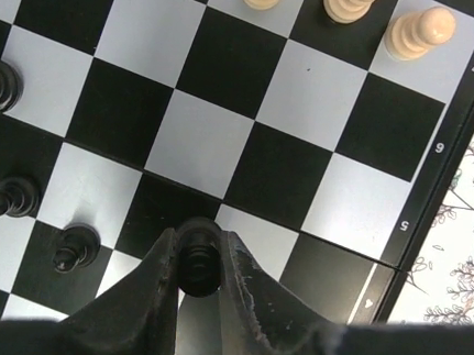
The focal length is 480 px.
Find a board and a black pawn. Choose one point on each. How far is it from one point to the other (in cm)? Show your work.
Board: at (220, 110), depth ≈ 17.5 cm
Black pawn: at (12, 200), depth ≈ 16.9 cm
Gap across the image ≈ 8.1 cm
Depth gap = 17.5 - 16.9 = 0.6 cm
Straight-line distance = sqrt(gap across the image^2 + depth gap^2) = sqrt(8.1^2 + 0.6^2) = 8.1 cm
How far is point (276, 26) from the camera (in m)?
0.171
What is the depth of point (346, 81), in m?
0.173
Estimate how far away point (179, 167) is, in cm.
17.8
